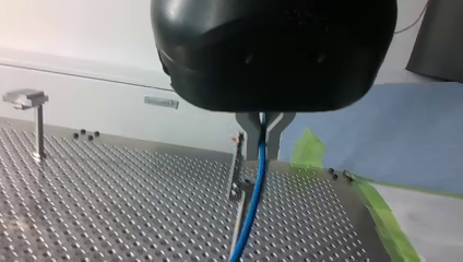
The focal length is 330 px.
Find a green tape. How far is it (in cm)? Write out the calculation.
Location: (309, 147)
Endpoints: (295, 146), (323, 151)
Size in the image = sqrt((323 - 295)^2 + (151 - 146)^2) = 28 px
Actual size ≈ 6.6 cm
Depth = focal length * actual size / size in the image = 330 * 6.6 / 28 = 77.8 cm
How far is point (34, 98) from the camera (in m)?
0.492
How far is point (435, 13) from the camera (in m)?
1.126
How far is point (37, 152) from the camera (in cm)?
55.4
